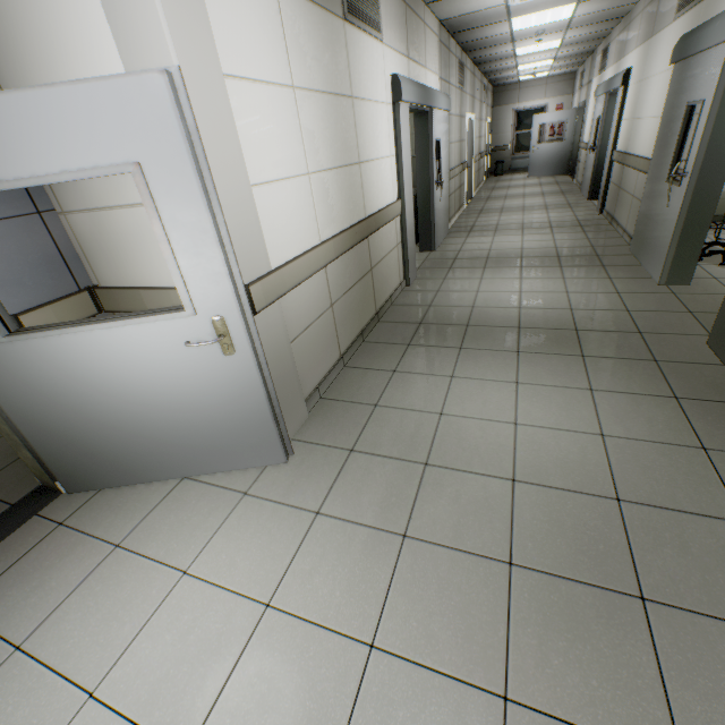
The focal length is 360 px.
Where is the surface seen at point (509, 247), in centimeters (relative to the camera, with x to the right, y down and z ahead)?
(248, -195, 614)

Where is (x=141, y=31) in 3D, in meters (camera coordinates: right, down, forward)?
(-0.92, -1.37, 1.50)

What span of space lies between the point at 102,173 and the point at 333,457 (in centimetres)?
188

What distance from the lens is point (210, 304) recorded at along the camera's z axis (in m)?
1.79

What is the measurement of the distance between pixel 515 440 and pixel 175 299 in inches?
90.5

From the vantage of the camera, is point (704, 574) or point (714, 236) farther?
point (714, 236)

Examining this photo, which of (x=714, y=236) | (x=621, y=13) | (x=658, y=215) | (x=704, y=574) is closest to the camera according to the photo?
(x=704, y=574)

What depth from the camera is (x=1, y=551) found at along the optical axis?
2.07 m

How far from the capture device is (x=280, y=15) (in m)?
2.16

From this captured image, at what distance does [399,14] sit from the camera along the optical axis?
4031 millimetres

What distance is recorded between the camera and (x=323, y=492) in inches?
84.6

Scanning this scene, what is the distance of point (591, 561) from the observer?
64.1 inches

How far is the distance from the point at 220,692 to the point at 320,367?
202 cm

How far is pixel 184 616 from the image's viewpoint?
1.64 metres

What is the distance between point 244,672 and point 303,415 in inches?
60.4

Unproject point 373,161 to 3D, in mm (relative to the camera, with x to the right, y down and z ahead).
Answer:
(109, -2040, 3678)

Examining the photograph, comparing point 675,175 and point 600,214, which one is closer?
point 675,175

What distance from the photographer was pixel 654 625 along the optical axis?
1397mm

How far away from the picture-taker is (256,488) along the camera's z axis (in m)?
2.23

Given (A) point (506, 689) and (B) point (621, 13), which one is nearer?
(A) point (506, 689)

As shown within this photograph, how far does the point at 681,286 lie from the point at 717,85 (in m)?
1.83

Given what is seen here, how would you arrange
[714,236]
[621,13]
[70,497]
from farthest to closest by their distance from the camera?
[621,13], [714,236], [70,497]

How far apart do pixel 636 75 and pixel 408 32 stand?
4262mm
